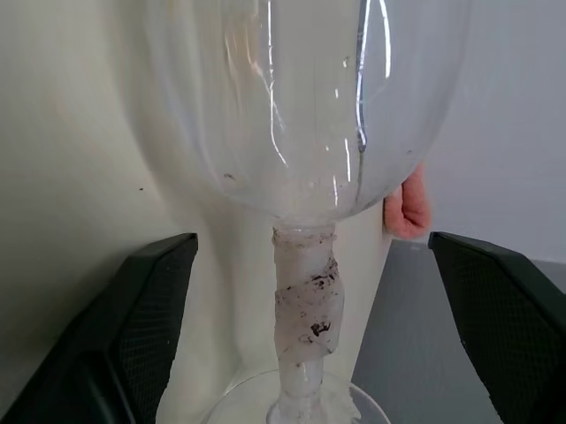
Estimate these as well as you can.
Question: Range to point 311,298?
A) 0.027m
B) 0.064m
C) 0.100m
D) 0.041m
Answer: C)

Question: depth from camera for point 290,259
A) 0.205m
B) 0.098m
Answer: B)

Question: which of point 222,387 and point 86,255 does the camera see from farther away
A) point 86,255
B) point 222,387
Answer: B)

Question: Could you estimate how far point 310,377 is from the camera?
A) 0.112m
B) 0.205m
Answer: A)

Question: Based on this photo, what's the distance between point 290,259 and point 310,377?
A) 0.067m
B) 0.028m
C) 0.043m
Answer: C)

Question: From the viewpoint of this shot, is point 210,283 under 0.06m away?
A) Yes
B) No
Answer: B)

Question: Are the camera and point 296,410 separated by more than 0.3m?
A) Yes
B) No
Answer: B)

